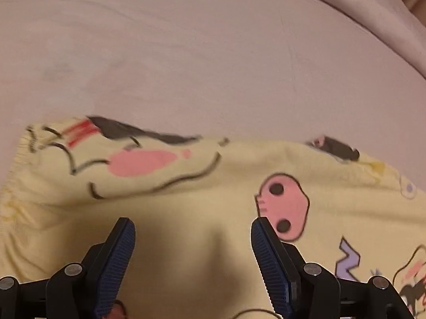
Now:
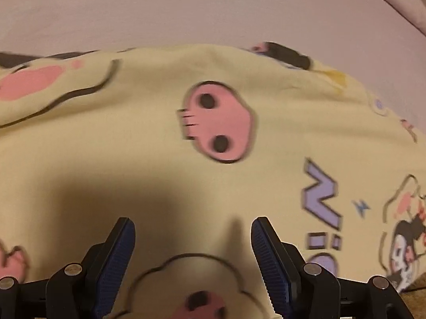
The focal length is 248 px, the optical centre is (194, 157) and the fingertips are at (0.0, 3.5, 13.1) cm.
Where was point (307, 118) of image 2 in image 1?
[347, 204]
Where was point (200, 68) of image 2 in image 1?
[276, 162]
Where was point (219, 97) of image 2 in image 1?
[286, 186]
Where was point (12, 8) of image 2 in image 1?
[94, 53]
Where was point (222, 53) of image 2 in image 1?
[294, 150]
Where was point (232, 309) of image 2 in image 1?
out of view
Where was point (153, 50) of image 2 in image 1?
[245, 146]
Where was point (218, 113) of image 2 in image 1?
[284, 200]
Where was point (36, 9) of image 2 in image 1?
[121, 63]
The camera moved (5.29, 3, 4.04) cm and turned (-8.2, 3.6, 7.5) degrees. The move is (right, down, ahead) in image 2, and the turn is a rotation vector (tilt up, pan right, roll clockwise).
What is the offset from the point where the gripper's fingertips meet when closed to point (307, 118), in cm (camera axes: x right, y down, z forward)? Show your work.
Match in image 1: (347, 204)
Lens distortion: too large to triangulate
Depth ~ 19.7 cm
Right of the camera ~ 9.8 cm
Down from the camera ~ -3.4 cm
From the fingertips = (right, down, depth) - fingertips = (9.8, -3.4, 19.7) - (0.0, 3.5, 13.1) = (9.8, -6.9, 6.6) cm
Between the fingers? no
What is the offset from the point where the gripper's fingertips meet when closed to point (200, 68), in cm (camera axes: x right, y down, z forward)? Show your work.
Match in image 1: (276, 162)
Lens distortion: too large to triangulate
Depth ~ 17.5 cm
Right of the camera ~ 0.4 cm
Down from the camera ~ -6.6 cm
From the fingertips = (right, down, depth) - fingertips = (0.4, -6.6, 17.5) - (0.0, 3.5, 13.1) = (0.4, -10.1, 4.4) cm
Between the fingers? no
